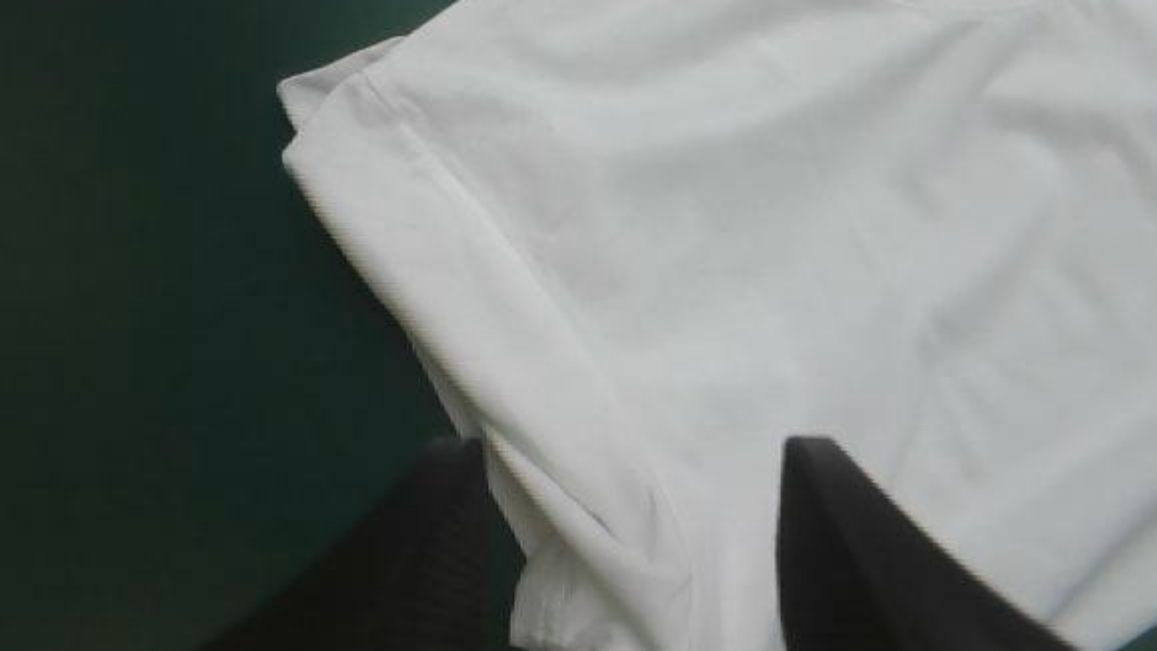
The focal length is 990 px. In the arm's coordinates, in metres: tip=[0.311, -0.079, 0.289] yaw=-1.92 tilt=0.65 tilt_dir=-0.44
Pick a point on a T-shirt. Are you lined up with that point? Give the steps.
T-shirt: pixel (841, 237)
Where the gripper would land if lowered vertically: (601, 523)
Offset right in the image ≈ 0.086 m
Offset up in the image ≈ 0.093 m
Image right, in the arm's axes = (cos(yaw), sin(yaw)) = (cos(-1.92), sin(-1.92)) = (-0.342, -0.940)
Image up, in the arm's axes = (-sin(yaw), cos(yaw)) = (0.940, -0.342)
Move = offset right × image right + offset up × image up = 0.086 × (-0.342, -0.940) + 0.093 × (0.940, -0.342) = (0.058, -0.113) m
Goal = tip + move = (0.311, -0.079) + (0.058, -0.113) = (0.369, -0.192) m
Distance to move = √(0.058² + (-0.113)²) = 0.127 m
Lined up (within 0.02 m)? 0.127 ≥ 0.02, so no
